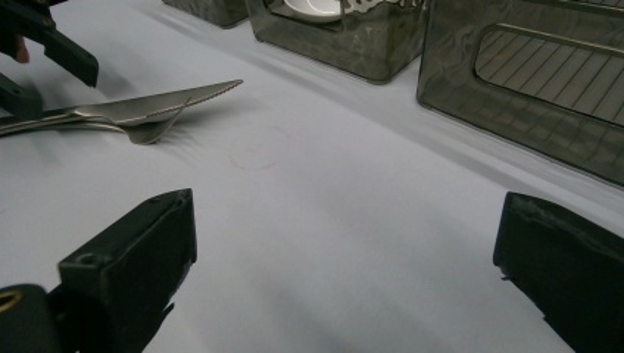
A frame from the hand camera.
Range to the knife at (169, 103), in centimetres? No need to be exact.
22
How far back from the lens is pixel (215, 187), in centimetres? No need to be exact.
19
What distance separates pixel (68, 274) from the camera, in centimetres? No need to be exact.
5
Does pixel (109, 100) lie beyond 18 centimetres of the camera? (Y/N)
Y.
